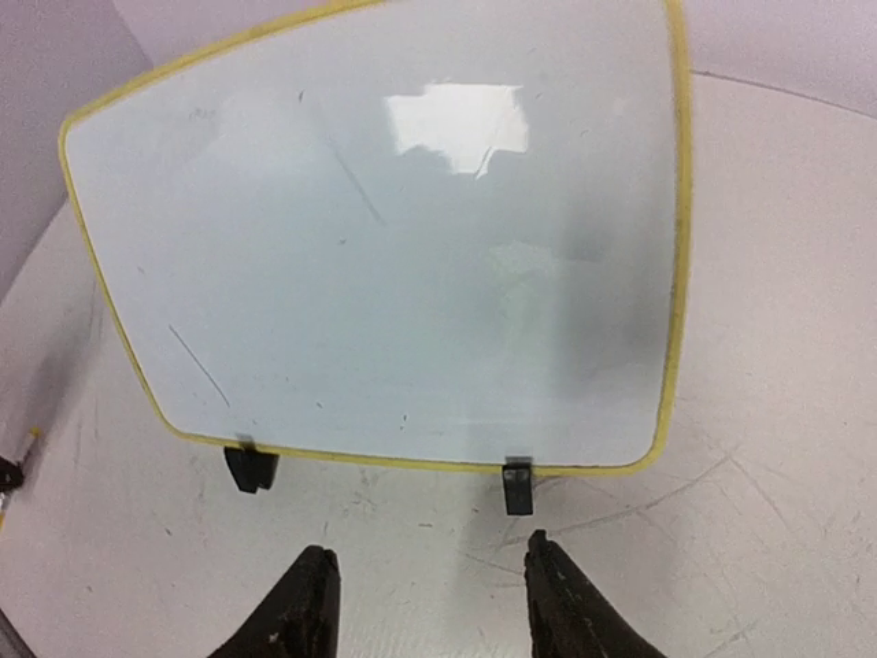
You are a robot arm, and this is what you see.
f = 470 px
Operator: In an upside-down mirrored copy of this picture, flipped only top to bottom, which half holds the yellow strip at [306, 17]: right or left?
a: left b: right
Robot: a: left
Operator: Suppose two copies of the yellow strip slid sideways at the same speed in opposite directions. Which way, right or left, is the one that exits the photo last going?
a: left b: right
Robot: b: right
